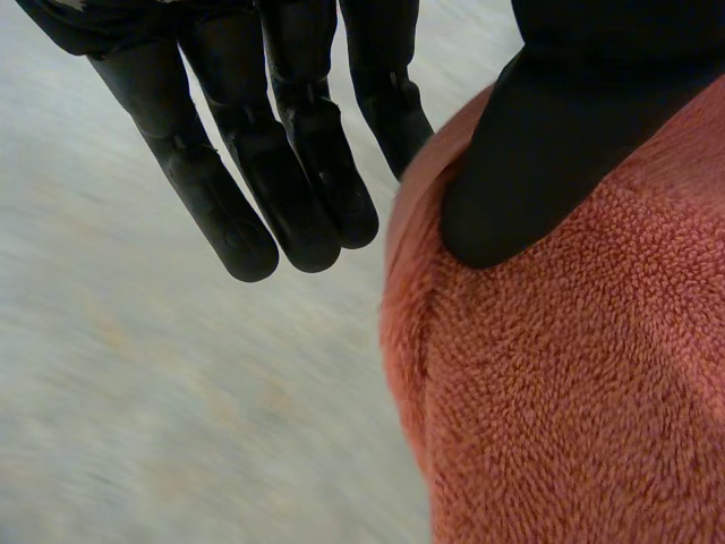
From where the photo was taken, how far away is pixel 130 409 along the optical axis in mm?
490

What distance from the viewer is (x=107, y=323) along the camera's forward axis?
512 mm

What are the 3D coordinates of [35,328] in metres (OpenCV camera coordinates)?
(-0.378, 0.060, 0.509)

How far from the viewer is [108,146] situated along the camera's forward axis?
22.03 inches

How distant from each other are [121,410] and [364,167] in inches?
15.83

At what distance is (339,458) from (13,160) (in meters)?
0.542

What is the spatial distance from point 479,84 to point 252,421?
1.684ft

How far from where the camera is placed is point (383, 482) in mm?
476

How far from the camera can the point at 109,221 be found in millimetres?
538

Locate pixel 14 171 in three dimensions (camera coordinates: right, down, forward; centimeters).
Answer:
(-43.6, -13.0, 55.0)

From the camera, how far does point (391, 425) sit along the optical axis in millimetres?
489

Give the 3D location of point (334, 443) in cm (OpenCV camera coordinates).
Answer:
(-3.1, 18.3, 48.5)

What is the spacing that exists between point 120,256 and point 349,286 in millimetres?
277

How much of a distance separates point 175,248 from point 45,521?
0.319m

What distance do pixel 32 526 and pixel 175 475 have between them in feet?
0.500

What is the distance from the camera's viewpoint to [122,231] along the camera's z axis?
21.10 inches

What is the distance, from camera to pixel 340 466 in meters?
0.480

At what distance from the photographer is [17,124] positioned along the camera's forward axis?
564 millimetres
